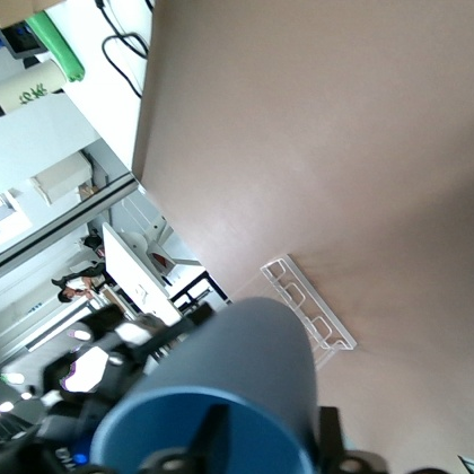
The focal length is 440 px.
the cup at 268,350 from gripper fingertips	0.030 m
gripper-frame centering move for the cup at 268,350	0.002 m left, 0.030 m up
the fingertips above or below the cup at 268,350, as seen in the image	below
